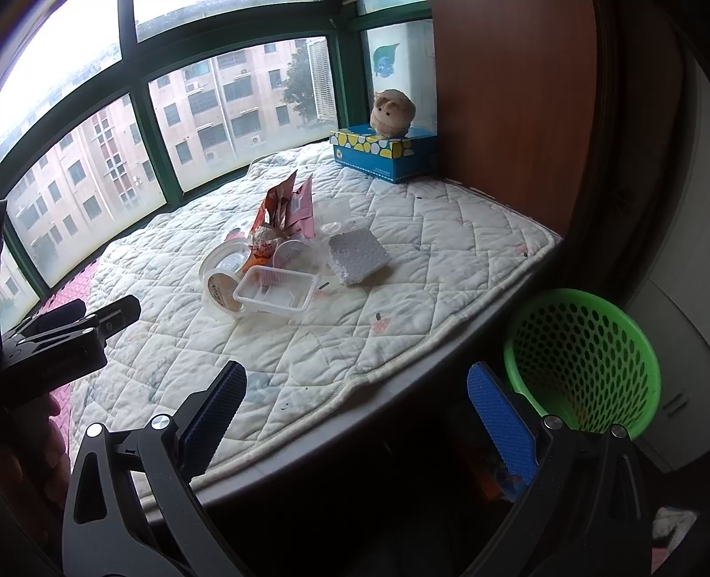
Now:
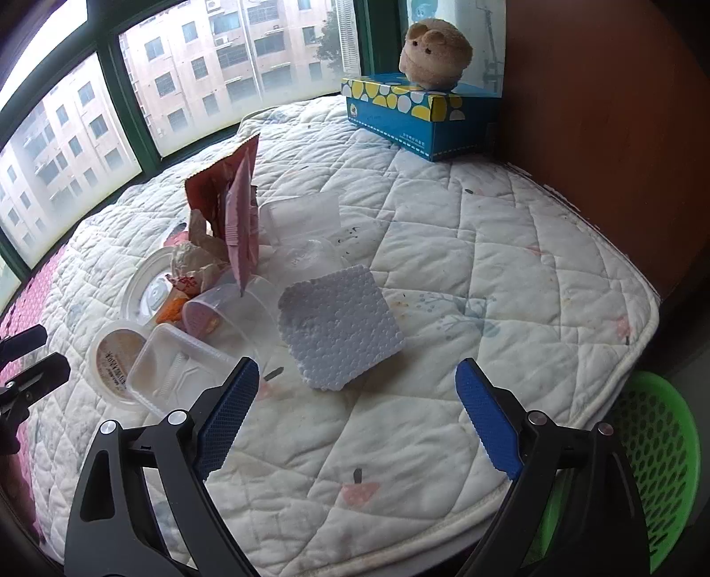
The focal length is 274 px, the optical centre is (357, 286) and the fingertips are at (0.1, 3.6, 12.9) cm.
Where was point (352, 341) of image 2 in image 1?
[365, 257]
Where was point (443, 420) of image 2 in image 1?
[415, 289]
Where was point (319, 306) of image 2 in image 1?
[348, 244]
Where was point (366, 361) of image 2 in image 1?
[374, 265]
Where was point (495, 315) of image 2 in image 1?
[435, 249]
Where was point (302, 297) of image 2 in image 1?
[339, 240]
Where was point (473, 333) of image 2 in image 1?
[425, 256]
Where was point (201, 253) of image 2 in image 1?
[272, 232]
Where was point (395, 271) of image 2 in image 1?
[380, 237]
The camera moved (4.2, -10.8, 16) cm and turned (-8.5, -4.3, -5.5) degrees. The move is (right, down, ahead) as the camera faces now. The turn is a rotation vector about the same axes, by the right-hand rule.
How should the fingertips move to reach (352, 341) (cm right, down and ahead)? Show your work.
Same point in image 1: (365, 257)
Lens distortion: small
Corrected for the turn = (365, 257) rotated by (8.5, 4.3, 5.5) degrees = (391, 217)
Shift in y = 217 - 341 = -124 px
Pixels from centre = 217 - 286 = -69 px
Depth = (focal length * move down - pixels from centre * move ahead) / shift = (274 * (-10.8) - (-69) * 16) / (-124) = (-2959.2 - (-1104)) / (-124) = -1855.2 / (-124) = 15.0 cm
Right of the camera = (x - centre x) * depth / focal length = (352 - 357) * 15.0 / 274 = -0.3 cm
Down from the camera = (y - centre y) * depth / focal length = (341 - 286) * 15.0 / 274 = 3.0 cm
Offset = (right, down, depth) - fingertips = (-0.3, 3.0, 15.0) - (0.1, 3.6, 12.9) = (-0.4, -0.6, 2.1) cm
Between the fingers? no
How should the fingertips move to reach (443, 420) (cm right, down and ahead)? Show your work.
Same point in image 1: (415, 289)
Lens distortion: too large to triangulate
Depth by eye: about 13.5 cm
Right of the camera: about 4.8 cm
Down from the camera: about 7.5 cm
Offset = (right, down, depth) - fingertips = (4.8, 7.5, 13.5) - (0.1, 3.6, 12.9) = (4.7, 3.9, 0.6) cm
Between the fingers? no
